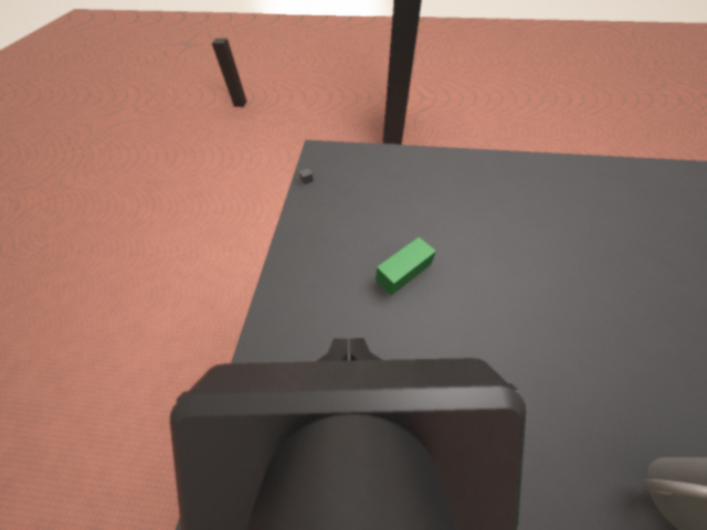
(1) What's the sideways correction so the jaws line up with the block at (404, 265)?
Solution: right by 9.0 cm
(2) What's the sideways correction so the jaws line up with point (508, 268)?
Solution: right by 27.7 cm
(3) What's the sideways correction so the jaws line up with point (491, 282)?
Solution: right by 23.9 cm
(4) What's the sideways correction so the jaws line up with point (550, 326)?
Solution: right by 30.8 cm
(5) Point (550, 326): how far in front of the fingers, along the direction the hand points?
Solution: 26.4 cm
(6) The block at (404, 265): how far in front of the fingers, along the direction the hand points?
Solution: 29.6 cm
